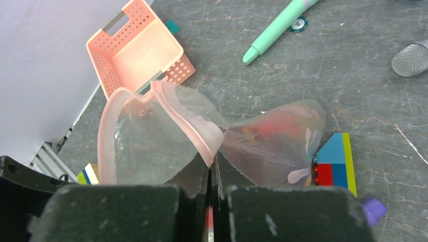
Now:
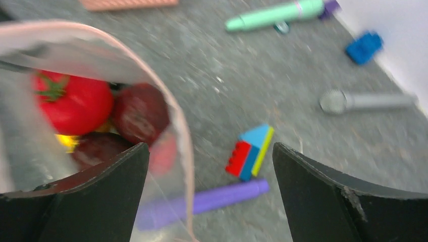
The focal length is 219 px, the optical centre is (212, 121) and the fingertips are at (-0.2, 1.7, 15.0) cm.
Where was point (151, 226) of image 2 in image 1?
out of view
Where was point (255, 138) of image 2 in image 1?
[332, 155]
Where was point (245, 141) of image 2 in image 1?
[322, 163]
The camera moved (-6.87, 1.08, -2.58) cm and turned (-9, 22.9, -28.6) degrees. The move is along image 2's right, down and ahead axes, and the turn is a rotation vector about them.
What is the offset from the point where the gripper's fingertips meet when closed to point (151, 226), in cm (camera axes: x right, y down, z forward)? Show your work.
Match in image 1: out of view, so can't triangulate
Estimated depth ≈ 33.9 cm
Right of the camera ≈ -9.6 cm
Down from the camera ≈ 16.4 cm
Offset = (right, down, depth) - fingertips = (-9.6, 16.4, 33.9) - (-0.2, 1.7, 15.0) = (-9.4, 14.7, 18.9) cm
Between the fingers? no
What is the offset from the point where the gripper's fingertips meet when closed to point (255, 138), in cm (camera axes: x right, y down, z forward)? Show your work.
Match in image 1: (332, 155)
Lens distortion: small
With the camera's turn undone = (332, 155) rotated by (9, -22.9, 28.6) degrees = (218, 146)
Shift in x = 218 - 255 = -37 px
Pixels from centre = 218 - 212 = 6 px
Depth = (focal length · move right - pixels from centre · move ahead) / shift = (219 · (-6.87) - 6 · (-2.58)) / (-37) = (-1504.53 - (-15.48)) / (-37) = -1489.05 / (-37) = 40.2 cm
Right of the camera = (x - centre x) · depth / focal length = (255 - 212) · 40.2 / 219 = 7.9 cm
Down from the camera = (y - centre y) · depth / focal length = (138 - 121) · 40.2 / 219 = 3.1 cm
Offset = (right, down, depth) - fingertips = (7.9, 3.1, 40.2) - (-0.2, 1.7, 15.0) = (8.1, 1.4, 25.2) cm
Between the fingers? no
